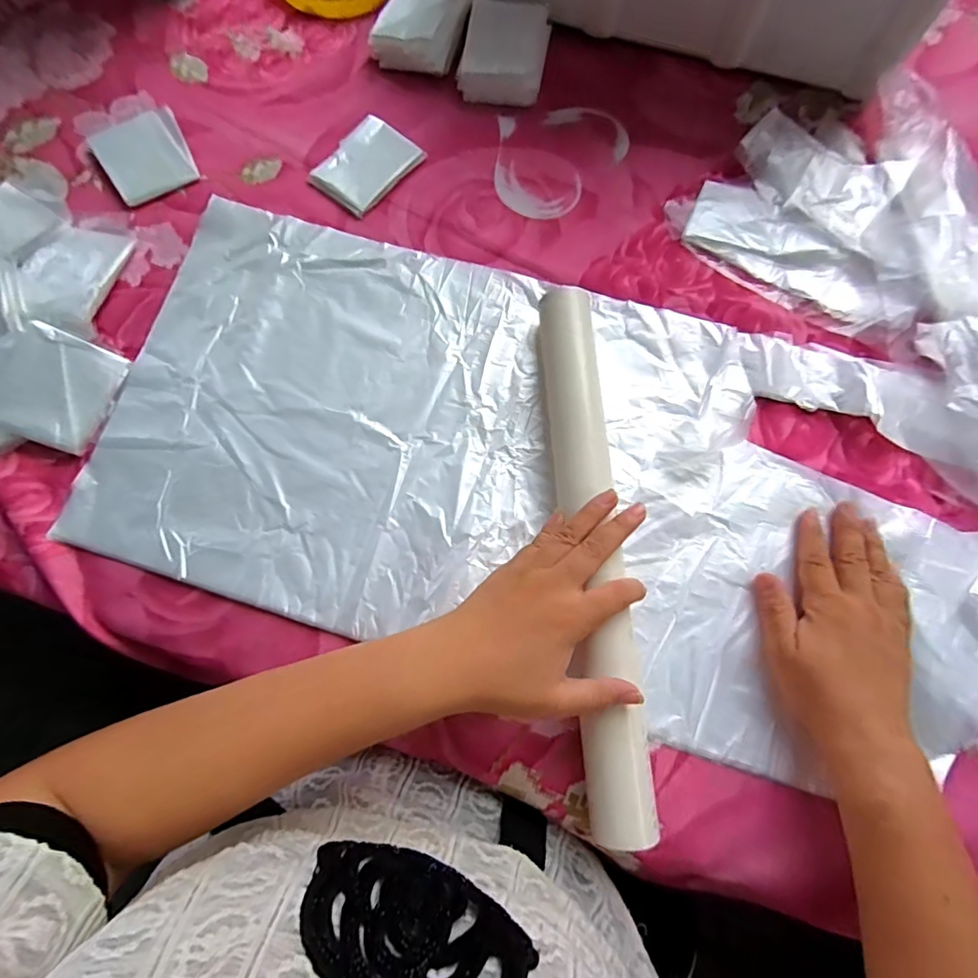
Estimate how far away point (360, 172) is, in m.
0.436
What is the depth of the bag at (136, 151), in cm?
44.3
